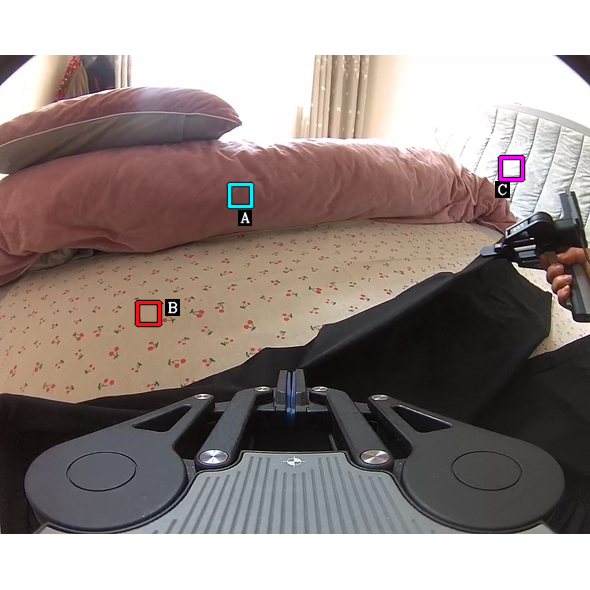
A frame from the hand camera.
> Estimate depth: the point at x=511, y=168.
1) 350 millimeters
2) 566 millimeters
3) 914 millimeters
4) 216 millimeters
3)
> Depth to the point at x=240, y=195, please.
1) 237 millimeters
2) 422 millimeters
2)
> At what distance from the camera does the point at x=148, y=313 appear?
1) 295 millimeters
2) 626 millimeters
1)
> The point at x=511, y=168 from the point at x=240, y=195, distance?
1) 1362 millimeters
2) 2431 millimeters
1)
